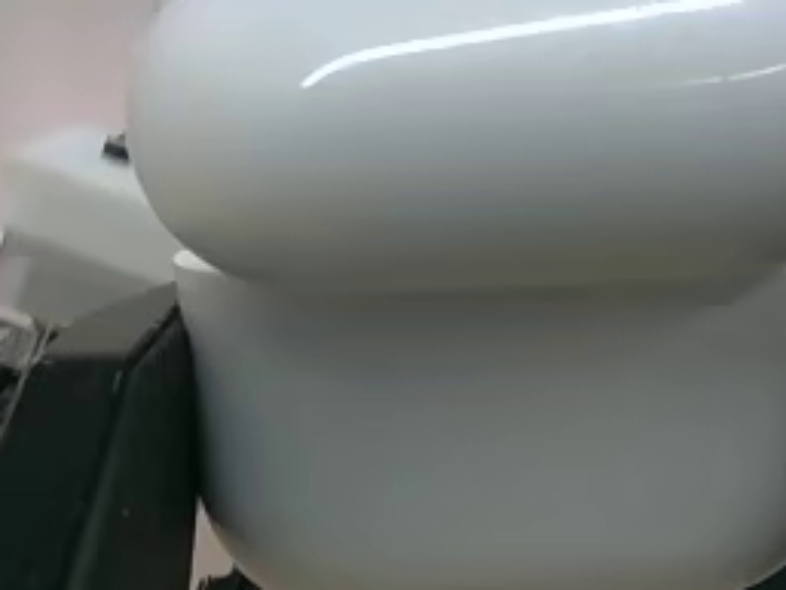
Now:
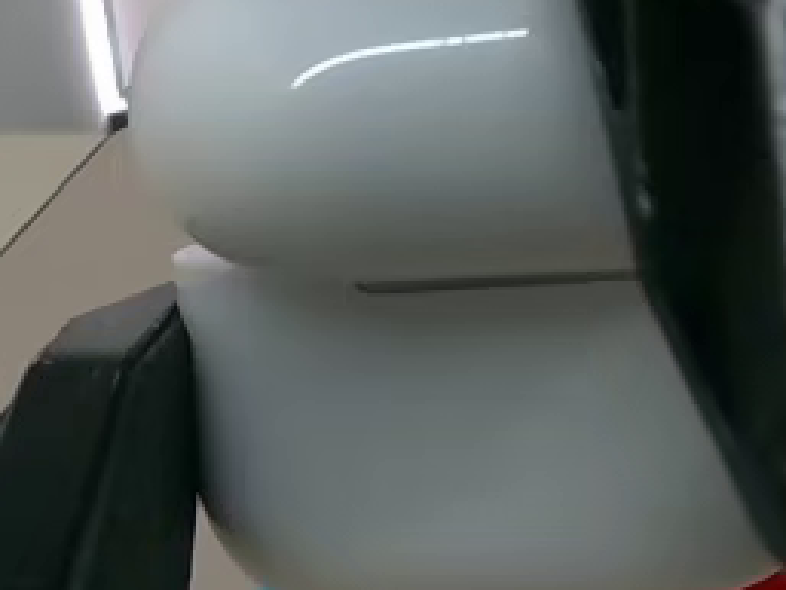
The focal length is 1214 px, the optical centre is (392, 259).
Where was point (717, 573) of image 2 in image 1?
on the gripper
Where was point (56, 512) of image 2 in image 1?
on the gripper
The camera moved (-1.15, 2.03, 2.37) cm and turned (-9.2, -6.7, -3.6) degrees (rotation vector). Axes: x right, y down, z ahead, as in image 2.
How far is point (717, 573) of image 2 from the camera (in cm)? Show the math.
In image 1: it moves with the camera, so can't triangulate
Estimated depth ~ 8.9 cm
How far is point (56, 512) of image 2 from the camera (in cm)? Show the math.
In image 1: it moves with the camera, so can't triangulate
Estimated depth ~ 6.7 cm
